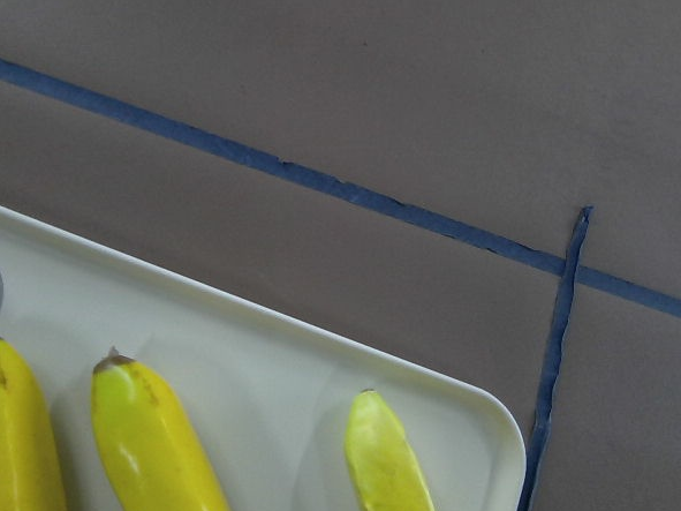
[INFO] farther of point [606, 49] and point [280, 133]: point [606, 49]
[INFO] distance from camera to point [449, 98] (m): 0.295
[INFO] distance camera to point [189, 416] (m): 0.243
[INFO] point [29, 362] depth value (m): 0.233
